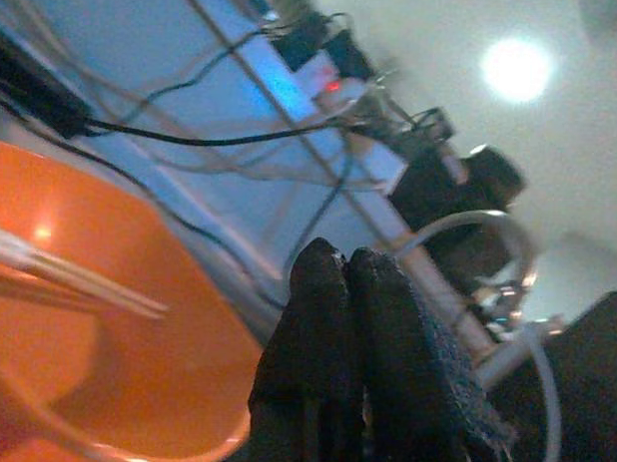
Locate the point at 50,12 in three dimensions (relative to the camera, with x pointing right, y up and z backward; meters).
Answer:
(-0.262, 0.222, -0.405)

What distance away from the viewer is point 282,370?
6.1cm

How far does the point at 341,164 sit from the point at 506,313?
27.0cm

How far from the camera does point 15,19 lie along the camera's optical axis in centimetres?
40.1

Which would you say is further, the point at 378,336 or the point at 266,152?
the point at 266,152

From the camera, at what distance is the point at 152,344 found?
0.248 m

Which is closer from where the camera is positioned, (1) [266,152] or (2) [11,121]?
(2) [11,121]

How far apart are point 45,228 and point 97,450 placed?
6.03 inches

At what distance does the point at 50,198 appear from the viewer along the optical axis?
22.6 centimetres

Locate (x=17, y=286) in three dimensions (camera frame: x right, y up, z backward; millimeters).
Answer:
(-145, -28, -198)

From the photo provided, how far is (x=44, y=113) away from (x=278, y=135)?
0.236 meters

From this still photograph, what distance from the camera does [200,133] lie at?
483 mm

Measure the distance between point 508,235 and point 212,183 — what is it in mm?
381

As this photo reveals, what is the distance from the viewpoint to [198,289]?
0.280m

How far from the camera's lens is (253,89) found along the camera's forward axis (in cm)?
48.0

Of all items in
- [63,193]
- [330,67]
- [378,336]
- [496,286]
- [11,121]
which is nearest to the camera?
[378,336]

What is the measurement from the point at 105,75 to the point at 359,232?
0.385 m

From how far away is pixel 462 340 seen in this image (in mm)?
741

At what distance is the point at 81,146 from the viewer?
1.426ft

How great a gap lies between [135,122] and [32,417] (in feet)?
1.336

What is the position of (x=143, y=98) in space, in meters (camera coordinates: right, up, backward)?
(-0.187, 0.150, -0.452)

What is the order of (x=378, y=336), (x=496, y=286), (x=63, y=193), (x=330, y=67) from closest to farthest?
(x=378, y=336) → (x=63, y=193) → (x=496, y=286) → (x=330, y=67)

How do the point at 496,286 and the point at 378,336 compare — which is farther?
the point at 496,286
